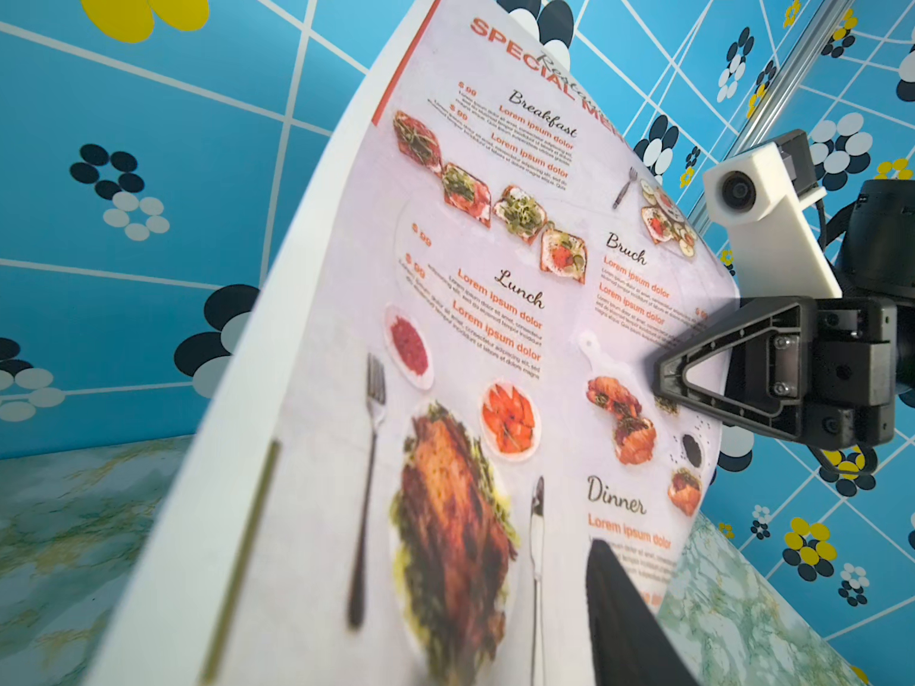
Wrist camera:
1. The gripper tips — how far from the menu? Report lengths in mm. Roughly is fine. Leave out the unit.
43
